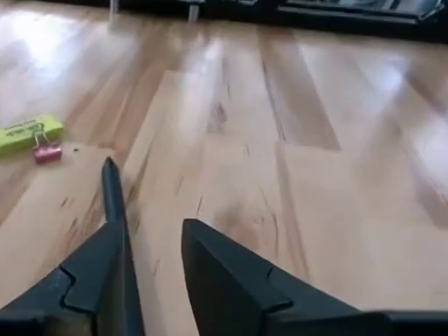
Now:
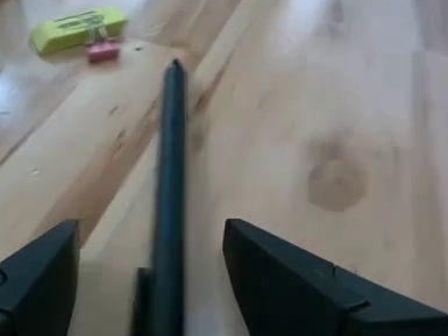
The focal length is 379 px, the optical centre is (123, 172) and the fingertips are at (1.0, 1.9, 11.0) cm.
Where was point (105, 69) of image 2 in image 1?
[50, 168]
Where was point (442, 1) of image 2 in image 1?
[288, 105]
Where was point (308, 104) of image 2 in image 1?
[210, 186]
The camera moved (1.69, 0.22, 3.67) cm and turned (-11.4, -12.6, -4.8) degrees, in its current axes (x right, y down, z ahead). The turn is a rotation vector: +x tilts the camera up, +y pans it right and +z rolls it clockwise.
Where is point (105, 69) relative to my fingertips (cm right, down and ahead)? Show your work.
Match in image 1: (50, 168)
Lens distortion: small
Corrected for the turn = (50, 168) rotated by (11.4, 12.6, 4.8) degrees = (137, 89)
Shift in x = 137 - 105 = 32 px
Pixels from centre = 137 - 123 = 14 px
Depth = (focal length × move right - pixels from centre × move ahead) / shift = (379 × 1.69 - 14 × 3.67) / 32 = (640.51 - 51.38) / 32 = 589.13 / 32 = 18.4 cm
Right of the camera = (x - centre x) × depth / focal length = (105 - 123) × 18.4 / 379 = -0.9 cm
Down from the camera = (y - centre y) × depth / focal length = (69 - 172) × 18.4 / 379 = -5.0 cm
From the fingertips = (right, down, depth) - fingertips = (-0.9, -5.0, 18.4) - (1.0, 1.9, 11.0) = (-1.9, -6.9, 7.4) cm
Would the fingertips close on that exact spot? no
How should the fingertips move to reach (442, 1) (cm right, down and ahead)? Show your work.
Match in image 1: (288, 105)
Lens distortion: small
Corrected for the turn = (288, 105) rotated by (11.4, 12.6, 4.8) degrees = (424, 29)
Shift in y = 29 - 1 = 28 px
Pixels from centre = 29 - 172 = -143 px
Depth = (focal length × move down - pixels from centre × move ahead) / shift = (379 × 0.22 - (-143) × 3.67) / 28 = (83.38 - (-524.81)) / 28 = 608.19 / 28 = 21.7 cm
Right of the camera ≈ 18.6 cm
Down from the camera ≈ -10.0 cm
From the fingertips = (right, down, depth) - fingertips = (18.6, -10.0, 21.7) - (1.0, 1.9, 11.0) = (17.6, -11.9, 10.7) cm
Would the fingertips close on that exact spot? no
